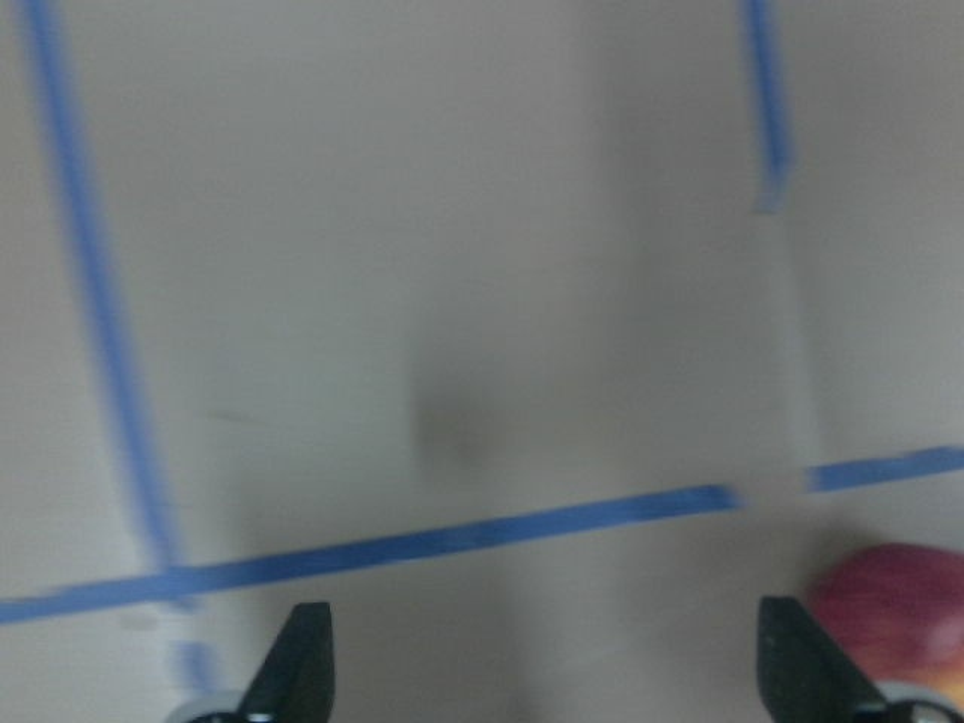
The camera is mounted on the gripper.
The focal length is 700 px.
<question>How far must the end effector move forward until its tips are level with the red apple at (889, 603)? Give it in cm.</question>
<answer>8.2</answer>
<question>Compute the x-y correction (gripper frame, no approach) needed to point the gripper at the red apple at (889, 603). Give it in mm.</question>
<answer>right: 129; down: 36</answer>
